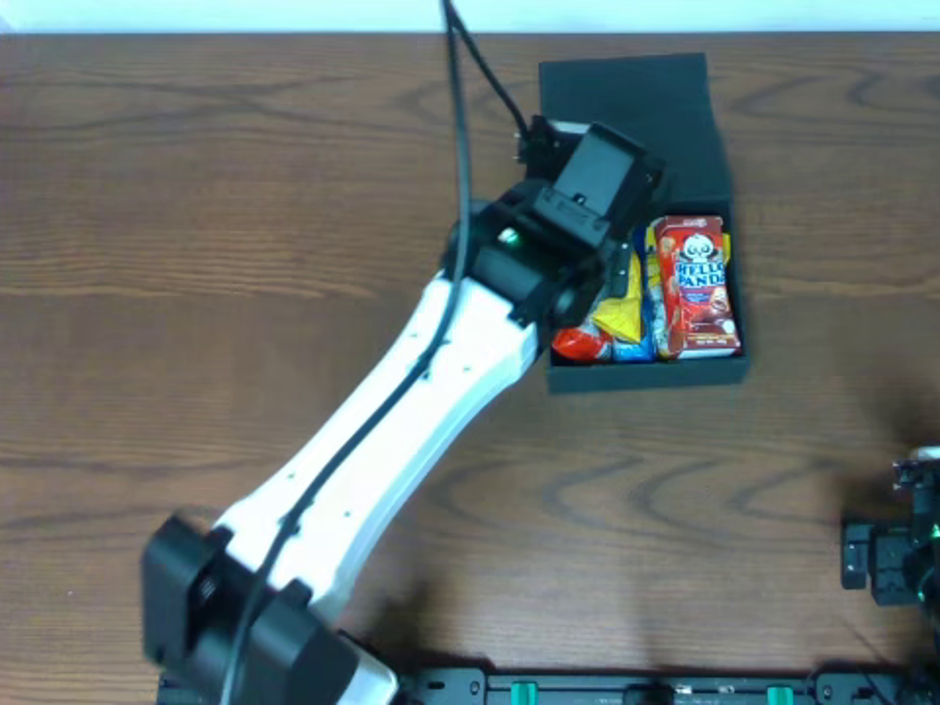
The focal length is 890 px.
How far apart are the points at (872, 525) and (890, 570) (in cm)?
3.8
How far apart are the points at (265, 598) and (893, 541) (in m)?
0.487
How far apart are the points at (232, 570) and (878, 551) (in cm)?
49.3
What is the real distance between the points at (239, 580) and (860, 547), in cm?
49.5
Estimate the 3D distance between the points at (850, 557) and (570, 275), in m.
0.403
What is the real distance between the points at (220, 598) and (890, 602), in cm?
52.6
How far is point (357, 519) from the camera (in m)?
0.429
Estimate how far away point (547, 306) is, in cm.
49.0
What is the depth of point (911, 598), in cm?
74.3
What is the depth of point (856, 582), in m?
0.768
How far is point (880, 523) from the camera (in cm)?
74.2
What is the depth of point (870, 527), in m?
0.746
